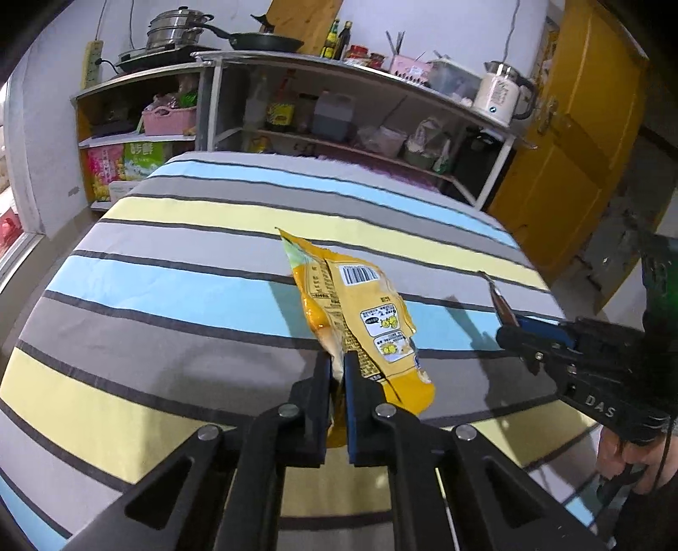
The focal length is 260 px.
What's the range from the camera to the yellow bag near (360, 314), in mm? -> 135 mm
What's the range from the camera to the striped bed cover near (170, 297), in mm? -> 149 mm
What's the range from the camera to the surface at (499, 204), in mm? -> 905 mm
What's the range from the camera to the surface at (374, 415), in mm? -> 73 mm
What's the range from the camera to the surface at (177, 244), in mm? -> 183 mm
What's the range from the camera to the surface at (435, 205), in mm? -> 358 mm
